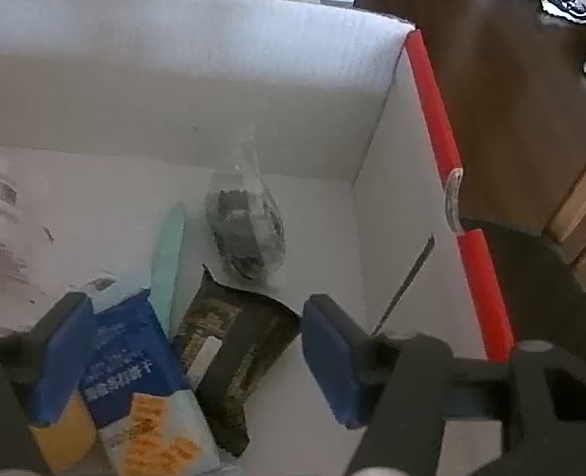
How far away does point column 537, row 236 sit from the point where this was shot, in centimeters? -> 80.7 centimeters
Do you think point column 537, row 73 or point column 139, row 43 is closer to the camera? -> point column 139, row 43
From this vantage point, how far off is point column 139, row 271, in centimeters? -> 28.7 centimeters
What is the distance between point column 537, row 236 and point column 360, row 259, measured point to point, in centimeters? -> 57.1 centimeters
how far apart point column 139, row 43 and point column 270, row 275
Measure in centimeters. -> 12.7 centimeters
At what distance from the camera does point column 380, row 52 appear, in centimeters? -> 28.3 centimeters
